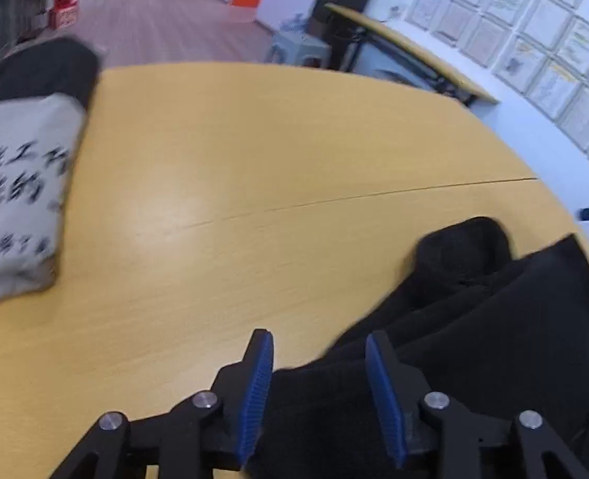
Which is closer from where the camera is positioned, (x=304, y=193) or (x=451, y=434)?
(x=451, y=434)

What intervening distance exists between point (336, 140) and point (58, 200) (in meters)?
0.382

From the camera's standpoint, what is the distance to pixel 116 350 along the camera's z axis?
198 millimetres

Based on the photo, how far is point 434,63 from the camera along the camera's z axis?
152.4 cm

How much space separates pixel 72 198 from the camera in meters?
0.270

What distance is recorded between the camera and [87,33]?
2.357 m

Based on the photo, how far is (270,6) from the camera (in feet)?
10.623

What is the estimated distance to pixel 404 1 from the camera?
1865 millimetres

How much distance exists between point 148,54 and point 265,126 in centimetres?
257.6

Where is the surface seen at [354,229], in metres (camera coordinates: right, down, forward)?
(0.066, -0.011, 0.348)

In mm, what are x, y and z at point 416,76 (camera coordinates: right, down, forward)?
(778, -1084, 1800)

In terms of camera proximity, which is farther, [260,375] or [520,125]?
[520,125]

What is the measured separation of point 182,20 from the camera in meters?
2.980

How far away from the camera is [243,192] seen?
33.9 centimetres

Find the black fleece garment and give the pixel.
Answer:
(503, 333)

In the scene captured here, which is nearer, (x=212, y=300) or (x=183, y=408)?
(x=183, y=408)

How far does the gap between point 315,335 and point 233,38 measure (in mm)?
3496

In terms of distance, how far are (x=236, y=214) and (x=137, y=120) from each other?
0.718ft

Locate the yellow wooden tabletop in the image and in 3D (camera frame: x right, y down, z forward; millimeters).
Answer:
(236,191), at (-62, -51, 337)
